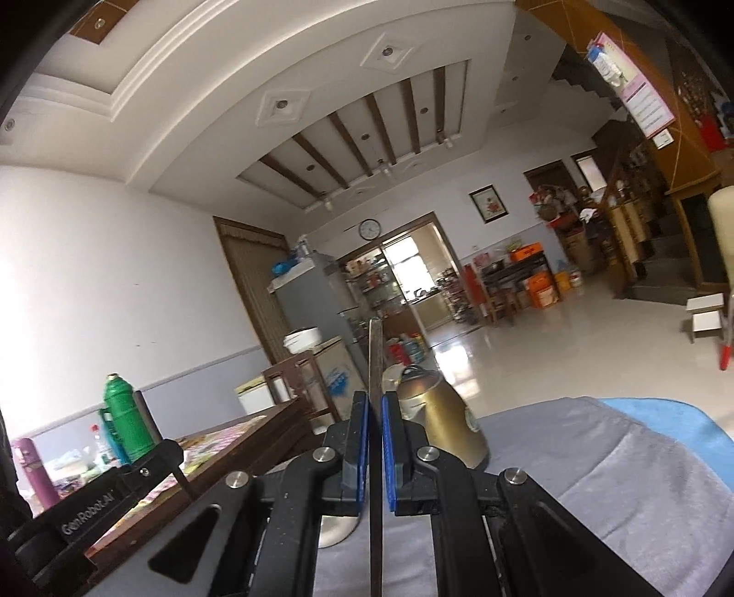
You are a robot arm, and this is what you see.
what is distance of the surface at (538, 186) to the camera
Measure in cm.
374 cm

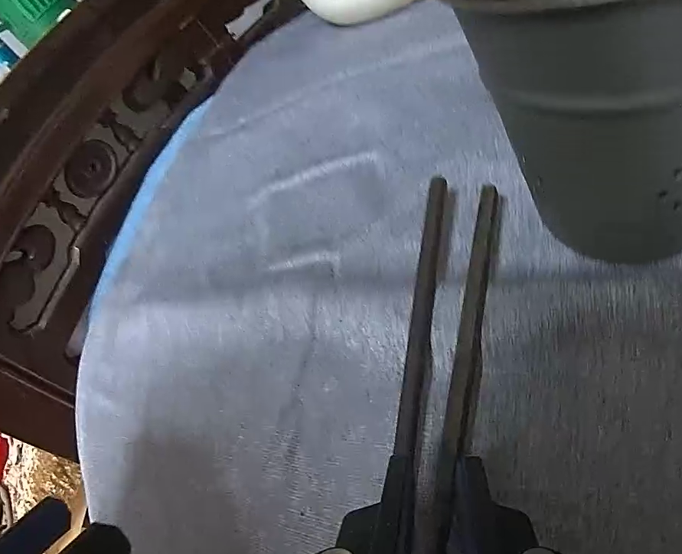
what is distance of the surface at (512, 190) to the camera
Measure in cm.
18 cm

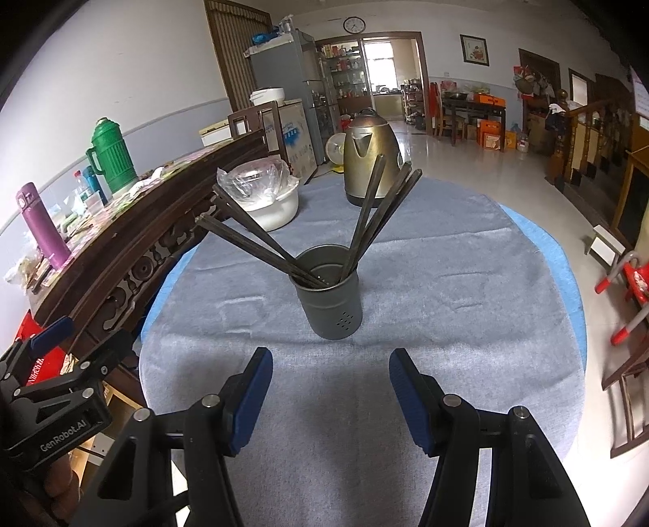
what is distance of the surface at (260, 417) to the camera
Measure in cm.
26 cm

